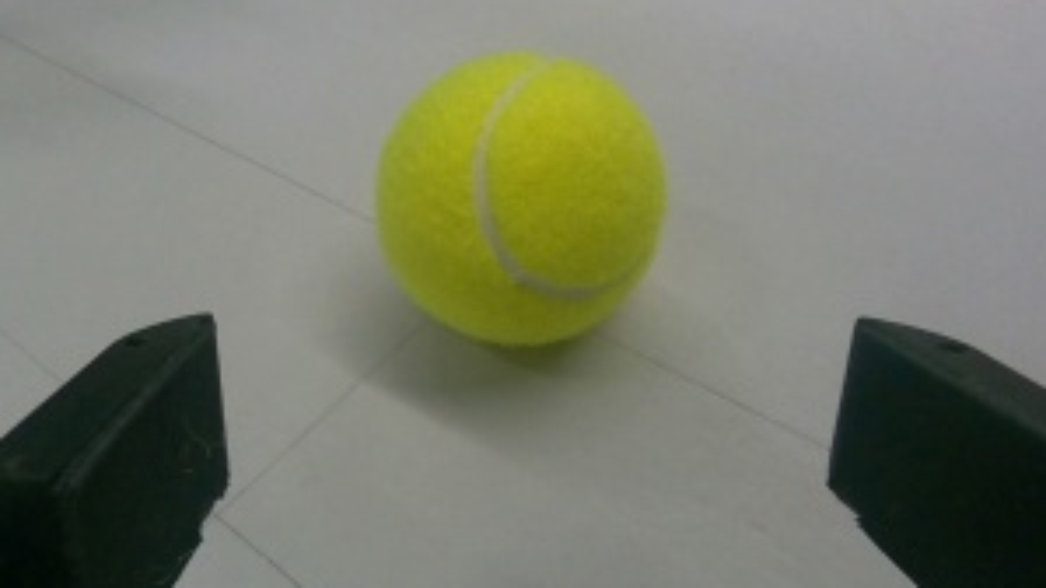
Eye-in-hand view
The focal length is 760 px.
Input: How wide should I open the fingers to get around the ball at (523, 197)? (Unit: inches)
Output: 2.5in.
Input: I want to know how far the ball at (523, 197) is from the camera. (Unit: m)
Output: 0.148m.
